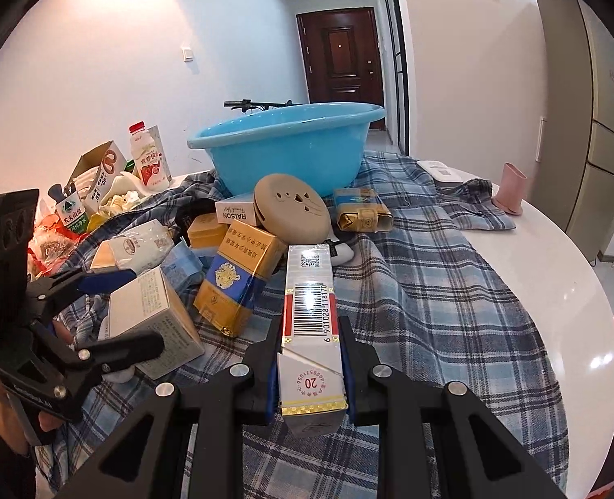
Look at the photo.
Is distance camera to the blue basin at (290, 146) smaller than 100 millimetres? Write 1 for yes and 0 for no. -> 0
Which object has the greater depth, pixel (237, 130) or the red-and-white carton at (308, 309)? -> pixel (237, 130)
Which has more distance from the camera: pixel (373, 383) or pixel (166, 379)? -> pixel (166, 379)
